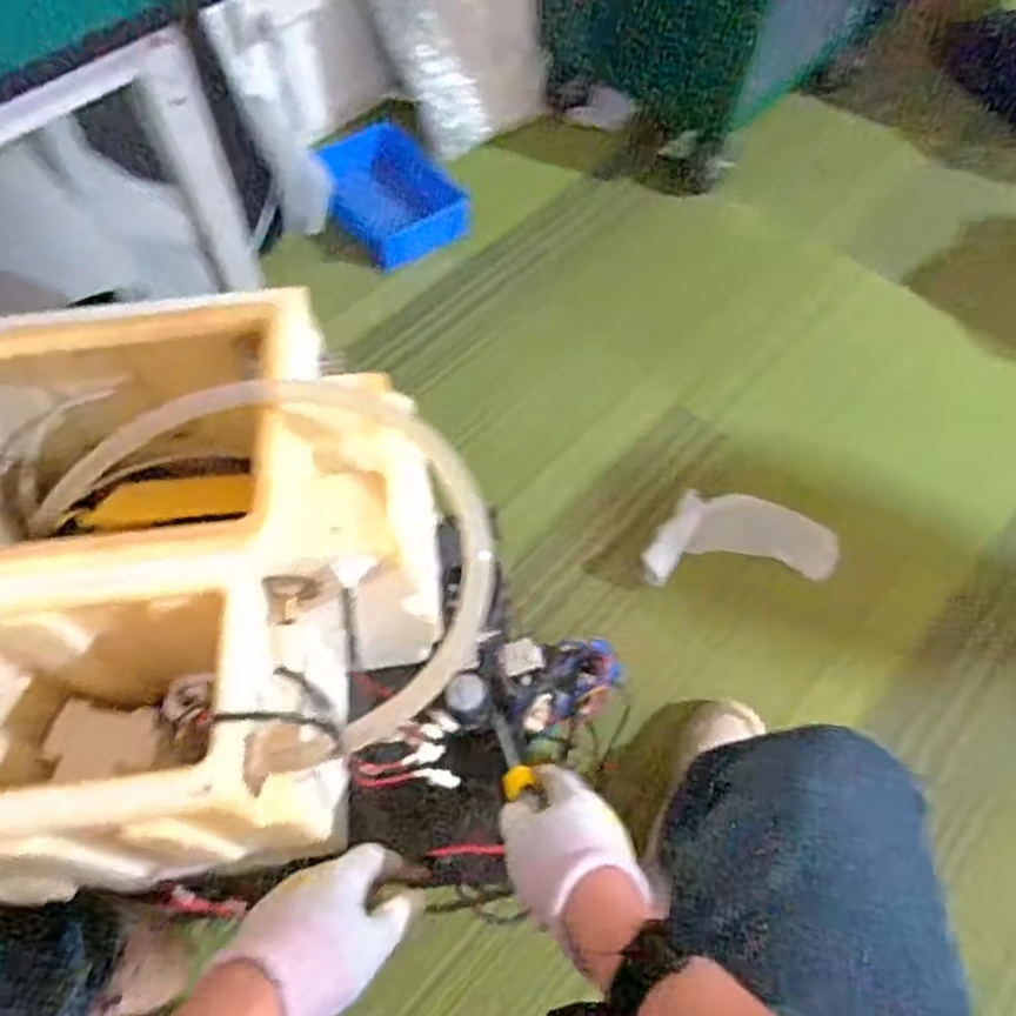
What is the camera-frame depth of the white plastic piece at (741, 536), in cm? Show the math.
Edges: (643, 550), (840, 544)
Actual span across the line of sight ≈ 28.1 cm
Span in the image = √((840 - 643)² + (550 - 544)²) = 197 px
Focal length ≈ 780 px
Depth = focal length × actual span / span in the image = 780 × 28.1 / 197 = 111.3 cm
